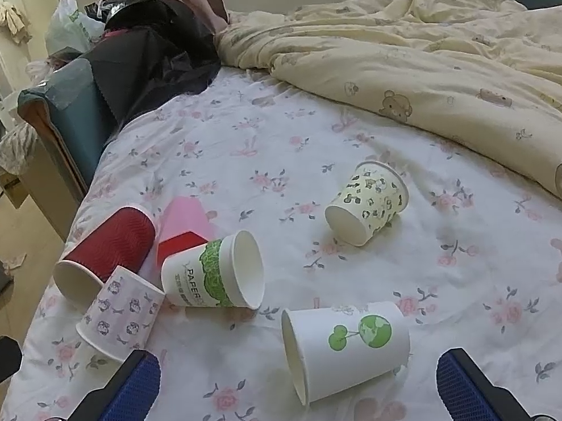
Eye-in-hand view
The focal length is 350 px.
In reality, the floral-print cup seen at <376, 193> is 2 inches wide.
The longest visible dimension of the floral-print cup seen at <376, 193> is 4 inches.
